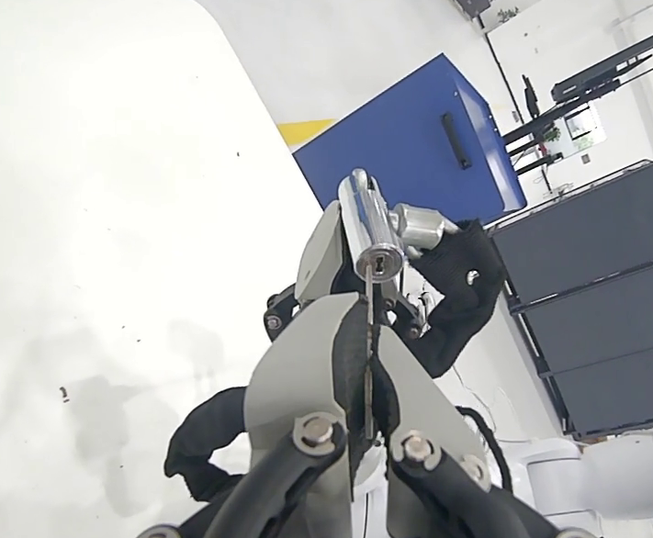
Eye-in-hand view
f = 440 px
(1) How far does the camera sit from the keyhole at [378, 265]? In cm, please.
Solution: 15.0
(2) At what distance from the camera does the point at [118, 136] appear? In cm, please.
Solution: 48.5
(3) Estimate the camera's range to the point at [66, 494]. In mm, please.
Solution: 299
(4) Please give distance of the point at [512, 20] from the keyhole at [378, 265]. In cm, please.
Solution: 716.3
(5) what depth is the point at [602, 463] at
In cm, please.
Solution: 41.4
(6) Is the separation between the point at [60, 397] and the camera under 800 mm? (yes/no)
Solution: yes
